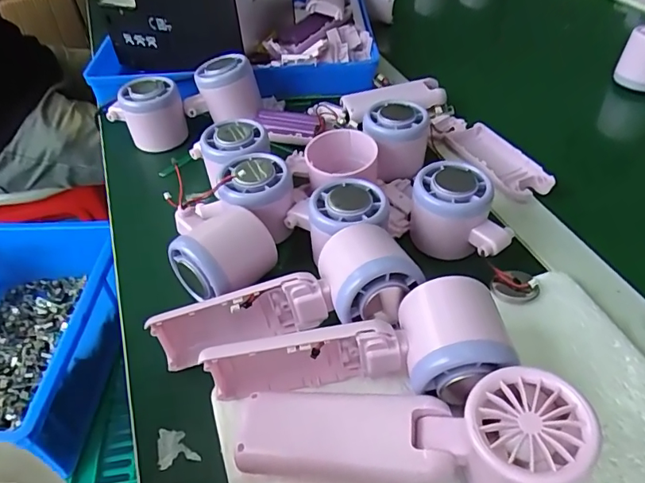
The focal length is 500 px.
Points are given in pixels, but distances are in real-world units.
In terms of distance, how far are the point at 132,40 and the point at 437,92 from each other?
0.337 metres

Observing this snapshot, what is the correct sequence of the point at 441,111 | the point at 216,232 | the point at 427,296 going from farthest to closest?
the point at 441,111 > the point at 216,232 > the point at 427,296

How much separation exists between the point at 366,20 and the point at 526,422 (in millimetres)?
487

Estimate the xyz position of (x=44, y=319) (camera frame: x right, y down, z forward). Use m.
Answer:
(-0.406, 0.114, 0.728)

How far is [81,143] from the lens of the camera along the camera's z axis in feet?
2.620

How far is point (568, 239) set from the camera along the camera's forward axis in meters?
0.402

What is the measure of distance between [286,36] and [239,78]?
11.7cm

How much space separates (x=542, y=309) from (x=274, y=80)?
351mm

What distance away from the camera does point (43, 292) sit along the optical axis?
30.85 inches

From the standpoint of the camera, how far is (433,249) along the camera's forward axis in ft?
1.239

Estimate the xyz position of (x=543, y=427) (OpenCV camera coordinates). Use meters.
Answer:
(0.095, 0.080, 0.213)

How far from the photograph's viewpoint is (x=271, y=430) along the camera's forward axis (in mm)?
252

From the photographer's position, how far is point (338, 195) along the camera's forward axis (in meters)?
0.351

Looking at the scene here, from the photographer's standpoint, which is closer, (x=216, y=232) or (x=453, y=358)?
(x=453, y=358)

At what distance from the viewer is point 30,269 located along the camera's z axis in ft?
2.583

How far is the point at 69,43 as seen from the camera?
105.3 cm

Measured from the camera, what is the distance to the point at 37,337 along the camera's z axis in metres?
0.681

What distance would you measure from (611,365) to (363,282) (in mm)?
154

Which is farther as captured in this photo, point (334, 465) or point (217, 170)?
point (217, 170)

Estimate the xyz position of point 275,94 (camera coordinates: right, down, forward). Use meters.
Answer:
(-0.051, -0.157, 0.533)

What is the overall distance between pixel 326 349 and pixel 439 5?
0.760m

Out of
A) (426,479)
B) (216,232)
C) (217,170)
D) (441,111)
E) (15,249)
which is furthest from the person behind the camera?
(15,249)

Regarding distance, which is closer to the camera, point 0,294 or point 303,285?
point 303,285
